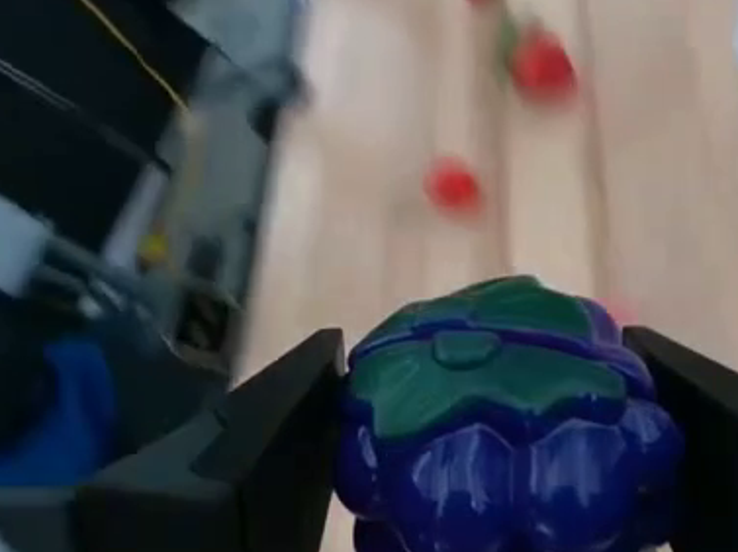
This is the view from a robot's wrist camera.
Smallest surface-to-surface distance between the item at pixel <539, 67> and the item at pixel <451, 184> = 1.8 in
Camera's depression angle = 43 degrees
